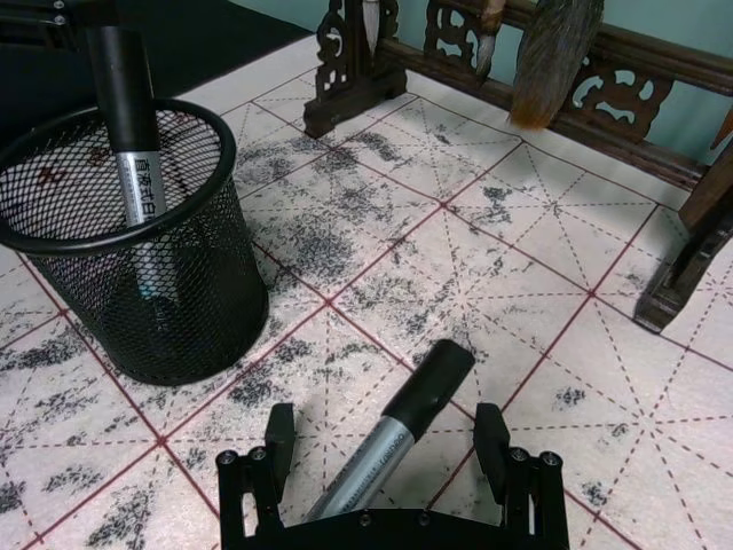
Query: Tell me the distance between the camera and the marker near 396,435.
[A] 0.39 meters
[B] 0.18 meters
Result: [B] 0.18 meters
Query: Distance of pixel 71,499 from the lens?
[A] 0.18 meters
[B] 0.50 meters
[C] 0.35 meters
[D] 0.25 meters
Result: [A] 0.18 meters
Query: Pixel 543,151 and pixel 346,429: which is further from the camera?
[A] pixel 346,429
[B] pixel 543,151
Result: [B] pixel 543,151
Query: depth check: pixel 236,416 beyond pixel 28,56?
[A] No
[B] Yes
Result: [A] No
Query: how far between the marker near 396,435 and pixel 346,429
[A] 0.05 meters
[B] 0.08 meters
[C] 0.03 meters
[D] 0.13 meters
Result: [C] 0.03 meters
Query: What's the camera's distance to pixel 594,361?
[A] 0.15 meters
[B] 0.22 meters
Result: [B] 0.22 meters
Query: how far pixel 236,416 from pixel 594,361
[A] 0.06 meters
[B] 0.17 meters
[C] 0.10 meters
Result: [B] 0.17 meters
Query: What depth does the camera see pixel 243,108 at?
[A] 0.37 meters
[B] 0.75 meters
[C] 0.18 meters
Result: [A] 0.37 meters
